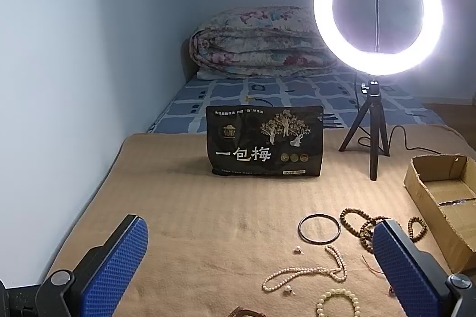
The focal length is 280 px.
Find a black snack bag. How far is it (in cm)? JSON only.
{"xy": [249, 139], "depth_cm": 57.1}
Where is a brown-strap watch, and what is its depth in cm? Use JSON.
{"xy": [239, 311], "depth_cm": 30.4}
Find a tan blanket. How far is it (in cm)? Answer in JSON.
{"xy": [219, 235], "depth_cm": 44.2}
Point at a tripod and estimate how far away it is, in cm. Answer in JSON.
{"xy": [372, 104], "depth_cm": 56.1}
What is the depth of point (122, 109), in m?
0.698
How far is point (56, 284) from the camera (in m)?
0.062
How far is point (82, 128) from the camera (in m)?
0.513
